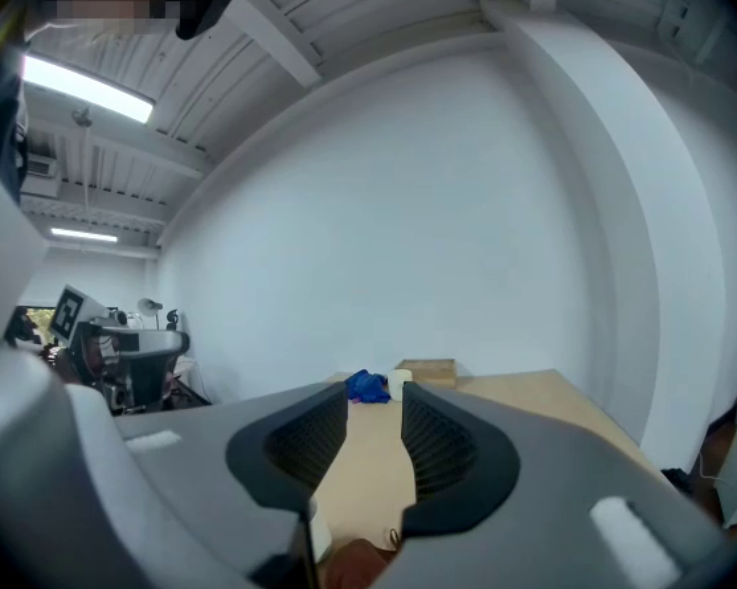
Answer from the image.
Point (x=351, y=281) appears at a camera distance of 989 millimeters.
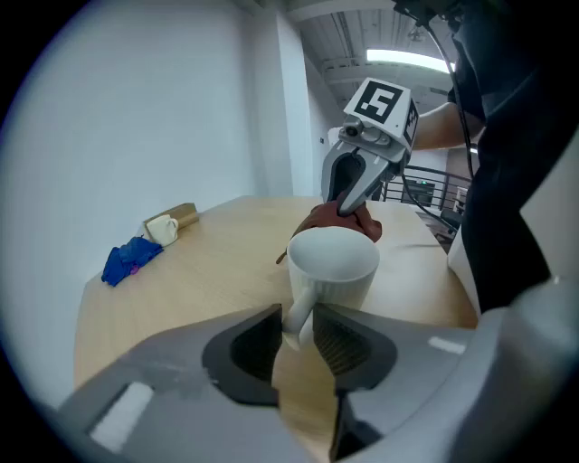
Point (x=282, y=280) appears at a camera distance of 222 millimeters.
